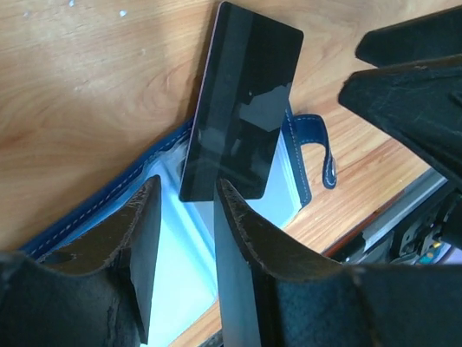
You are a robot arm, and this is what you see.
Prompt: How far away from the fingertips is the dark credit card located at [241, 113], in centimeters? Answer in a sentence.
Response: From the fingertips, the distance to the dark credit card located at [241, 113] comes to 4.4 centimeters.

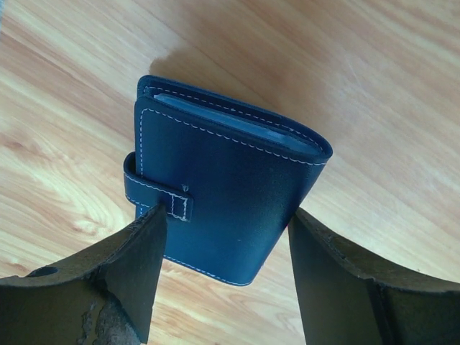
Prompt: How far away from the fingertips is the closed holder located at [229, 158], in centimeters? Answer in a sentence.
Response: From the fingertips, the distance to the closed holder located at [229, 158] comes to 3.9 centimeters.

